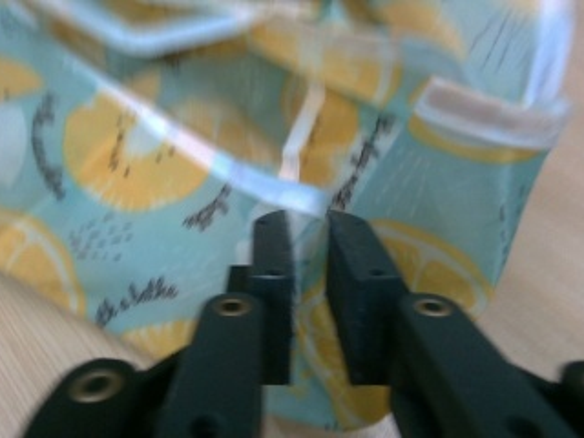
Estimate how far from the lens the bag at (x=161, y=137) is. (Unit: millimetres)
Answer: 134 mm
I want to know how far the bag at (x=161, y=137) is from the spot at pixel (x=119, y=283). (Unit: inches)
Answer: 2 in
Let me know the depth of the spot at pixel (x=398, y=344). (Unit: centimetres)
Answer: 7 cm
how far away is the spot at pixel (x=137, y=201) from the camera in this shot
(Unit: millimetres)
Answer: 120 mm
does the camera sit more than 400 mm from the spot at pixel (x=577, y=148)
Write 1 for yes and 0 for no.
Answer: 0
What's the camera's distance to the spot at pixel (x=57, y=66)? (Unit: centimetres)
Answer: 14 cm
